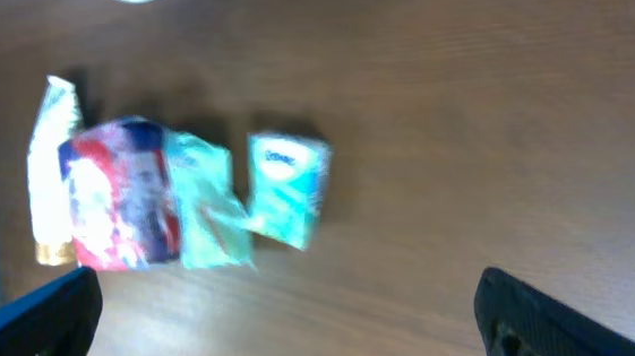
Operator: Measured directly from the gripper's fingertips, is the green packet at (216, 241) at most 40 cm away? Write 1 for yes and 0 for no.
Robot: 1
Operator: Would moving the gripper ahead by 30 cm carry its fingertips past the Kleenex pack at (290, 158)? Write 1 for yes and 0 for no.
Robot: 1
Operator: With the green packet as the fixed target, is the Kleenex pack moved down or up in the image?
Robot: down
